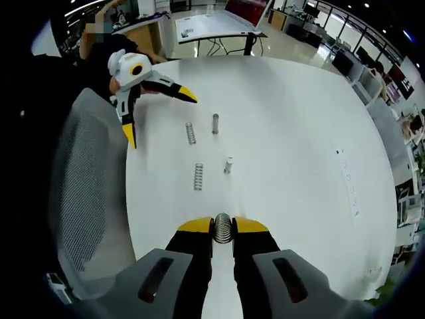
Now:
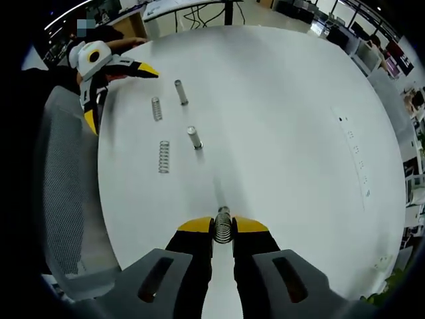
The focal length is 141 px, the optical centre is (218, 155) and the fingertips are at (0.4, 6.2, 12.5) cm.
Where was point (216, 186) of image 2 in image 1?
[240, 205]
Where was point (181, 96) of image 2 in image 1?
[214, 126]
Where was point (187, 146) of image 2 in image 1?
[218, 170]
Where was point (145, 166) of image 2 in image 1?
[180, 183]
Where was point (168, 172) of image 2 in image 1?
[201, 189]
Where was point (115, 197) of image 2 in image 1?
[145, 207]
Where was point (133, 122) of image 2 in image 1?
[168, 141]
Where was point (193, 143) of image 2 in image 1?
[224, 168]
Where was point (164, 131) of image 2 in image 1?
[197, 154]
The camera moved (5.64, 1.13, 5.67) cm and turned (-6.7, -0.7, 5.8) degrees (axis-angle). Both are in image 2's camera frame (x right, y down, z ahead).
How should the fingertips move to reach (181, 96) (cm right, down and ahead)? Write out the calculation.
In image 1: (214, 126)
Lens distortion: too large to triangulate
Depth by eye: about 23.0 cm
Right of the camera: about -6.5 cm
Down from the camera: about -10.5 cm
Offset = (right, down, depth) - fingertips = (-6.5, -10.5, 23.0) - (0.4, 6.2, 12.5) = (-6.9, -16.7, 10.5) cm
Between the fingers? no
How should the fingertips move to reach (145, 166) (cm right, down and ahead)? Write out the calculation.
In image 1: (180, 183)
Lens distortion: too large to triangulate
Depth by eye: about 21.8 cm
Right of the camera: about -12.5 cm
Down from the camera: about 1.9 cm
Offset = (right, down, depth) - fingertips = (-12.5, 1.9, 21.8) - (0.4, 6.2, 12.5) = (-12.9, -4.3, 9.3) cm
Between the fingers? no
